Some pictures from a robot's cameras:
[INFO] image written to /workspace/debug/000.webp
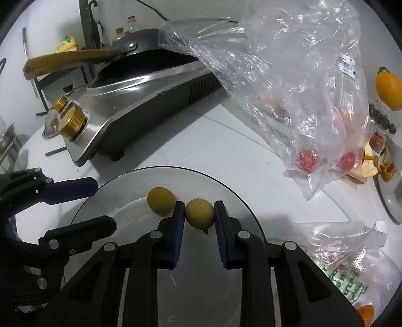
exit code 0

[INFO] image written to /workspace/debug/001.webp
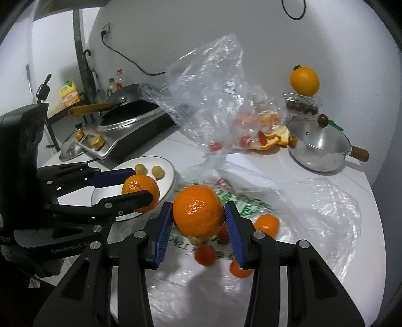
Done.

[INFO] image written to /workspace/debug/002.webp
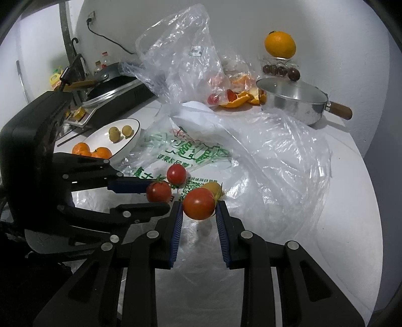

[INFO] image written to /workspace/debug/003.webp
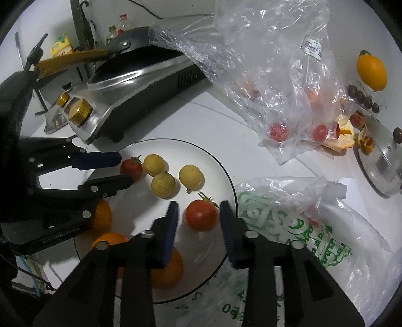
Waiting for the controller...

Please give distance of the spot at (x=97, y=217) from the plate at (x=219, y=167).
12.9 centimeters
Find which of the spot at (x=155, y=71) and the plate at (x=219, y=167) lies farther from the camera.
the spot at (x=155, y=71)
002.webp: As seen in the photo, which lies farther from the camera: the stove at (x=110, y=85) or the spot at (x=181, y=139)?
the stove at (x=110, y=85)
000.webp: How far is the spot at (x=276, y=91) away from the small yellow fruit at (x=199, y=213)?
17.0 centimeters
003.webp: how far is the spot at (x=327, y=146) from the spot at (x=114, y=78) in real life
37.7 centimeters
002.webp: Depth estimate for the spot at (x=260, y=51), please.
41.3 centimeters
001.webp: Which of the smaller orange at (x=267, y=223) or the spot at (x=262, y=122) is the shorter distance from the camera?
the smaller orange at (x=267, y=223)
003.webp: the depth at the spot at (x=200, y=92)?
32.0 centimeters
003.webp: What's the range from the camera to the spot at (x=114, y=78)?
21.4 centimeters
